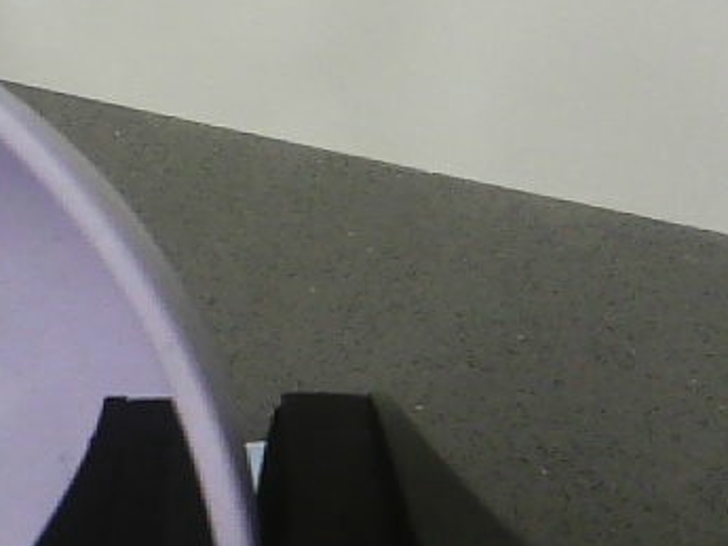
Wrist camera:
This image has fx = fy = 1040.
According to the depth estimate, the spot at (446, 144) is 0.73 meters from the camera.
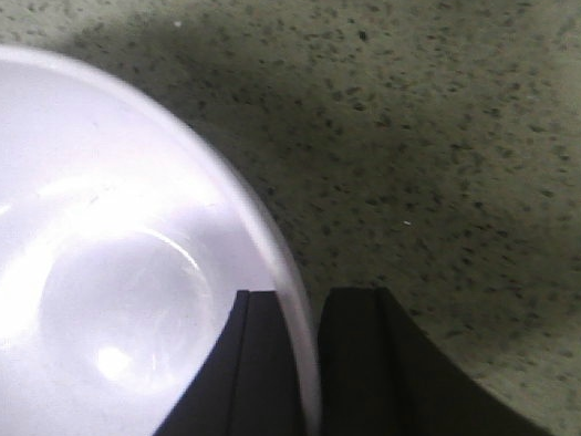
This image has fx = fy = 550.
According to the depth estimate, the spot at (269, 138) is 0.16 meters from the camera.
